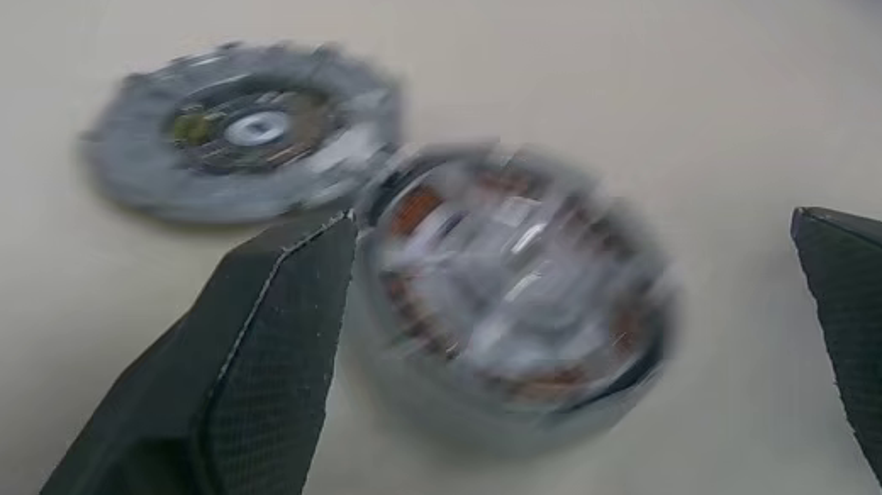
the round squat silver-grey motor housing at (238, 134) grasp width	9.2 cm
